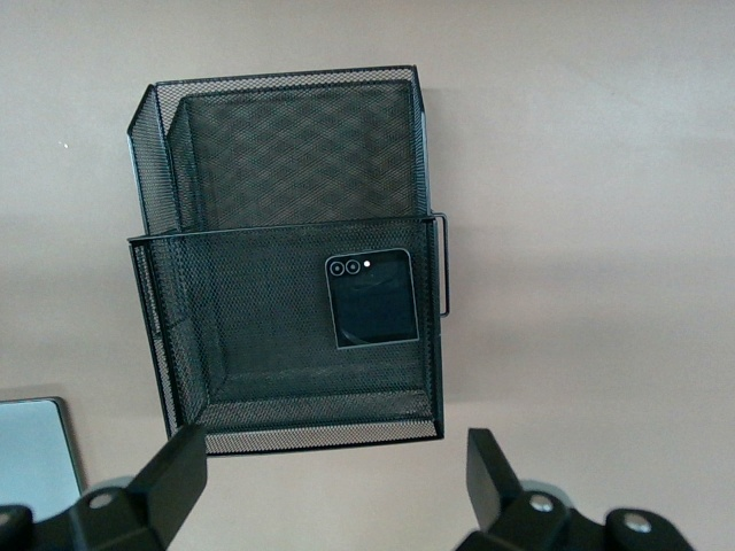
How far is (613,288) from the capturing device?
522 mm

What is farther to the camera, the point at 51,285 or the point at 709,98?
the point at 51,285

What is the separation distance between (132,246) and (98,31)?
26.6 cm

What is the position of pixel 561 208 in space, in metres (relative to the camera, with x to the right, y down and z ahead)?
(0.216, -0.078, 0.502)

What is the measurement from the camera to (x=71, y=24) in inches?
17.91

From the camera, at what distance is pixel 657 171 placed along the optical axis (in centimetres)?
49.4

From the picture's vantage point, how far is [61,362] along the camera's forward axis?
53.4cm

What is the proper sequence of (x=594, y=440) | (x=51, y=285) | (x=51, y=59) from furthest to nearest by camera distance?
(x=594, y=440) → (x=51, y=285) → (x=51, y=59)

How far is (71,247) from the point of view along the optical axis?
50.5 centimetres

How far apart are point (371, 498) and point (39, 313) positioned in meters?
0.468

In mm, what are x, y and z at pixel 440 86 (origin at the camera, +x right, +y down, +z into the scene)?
(75, -204, 473)

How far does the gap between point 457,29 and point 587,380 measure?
17.11 inches

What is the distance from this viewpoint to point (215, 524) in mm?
585

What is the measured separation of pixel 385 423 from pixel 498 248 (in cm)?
23.6

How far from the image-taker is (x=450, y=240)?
508mm

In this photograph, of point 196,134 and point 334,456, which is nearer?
point 196,134

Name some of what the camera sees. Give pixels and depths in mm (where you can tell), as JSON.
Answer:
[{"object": "mesh basket", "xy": [288, 161]}, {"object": "black flip phone", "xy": [370, 296], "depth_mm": 376}]

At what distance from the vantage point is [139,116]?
37.3cm
